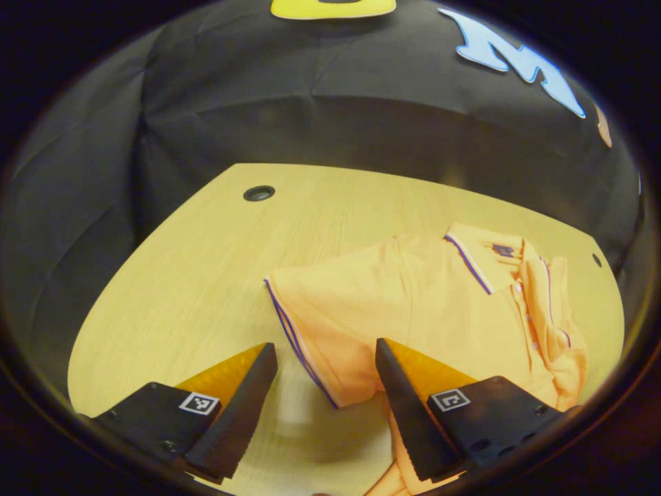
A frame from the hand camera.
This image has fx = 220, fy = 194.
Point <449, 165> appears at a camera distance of 399 mm.
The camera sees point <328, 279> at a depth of 234 mm.
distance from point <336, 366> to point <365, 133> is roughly 458 mm
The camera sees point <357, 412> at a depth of 128 mm.
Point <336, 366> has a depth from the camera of 159 mm.
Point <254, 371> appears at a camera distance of 103 mm.
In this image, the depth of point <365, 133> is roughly 399 mm.
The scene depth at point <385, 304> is 211 mm.
